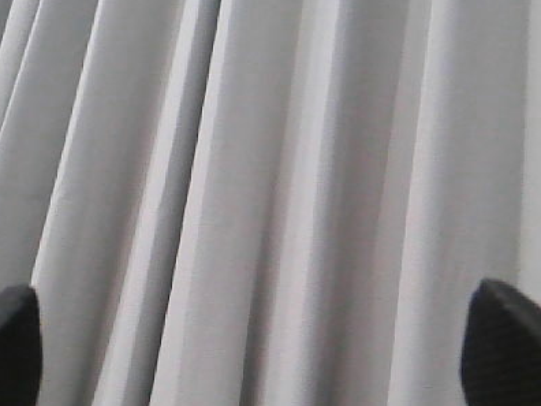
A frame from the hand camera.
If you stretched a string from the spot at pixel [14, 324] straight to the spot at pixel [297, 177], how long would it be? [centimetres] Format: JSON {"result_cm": 60}
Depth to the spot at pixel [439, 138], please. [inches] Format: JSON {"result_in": 25}
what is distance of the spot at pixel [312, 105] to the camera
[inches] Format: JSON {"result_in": 27}
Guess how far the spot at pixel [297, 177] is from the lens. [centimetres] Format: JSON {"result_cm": 70}
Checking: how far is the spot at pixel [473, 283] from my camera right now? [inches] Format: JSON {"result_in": 24}
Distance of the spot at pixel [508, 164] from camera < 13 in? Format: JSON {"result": false}
